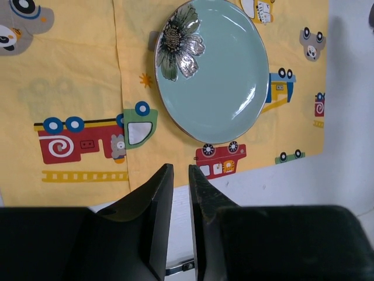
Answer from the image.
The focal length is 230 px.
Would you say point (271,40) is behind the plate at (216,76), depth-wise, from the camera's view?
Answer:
yes
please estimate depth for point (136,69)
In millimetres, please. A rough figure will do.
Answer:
281 mm, roughly.
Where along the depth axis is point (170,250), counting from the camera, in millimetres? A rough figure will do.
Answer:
Close to 334 mm.
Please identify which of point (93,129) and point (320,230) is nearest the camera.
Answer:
Going with point (320,230).
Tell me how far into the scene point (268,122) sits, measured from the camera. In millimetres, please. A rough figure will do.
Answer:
Somewhere near 408 mm.
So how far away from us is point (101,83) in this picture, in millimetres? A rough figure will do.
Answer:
About 264 mm.
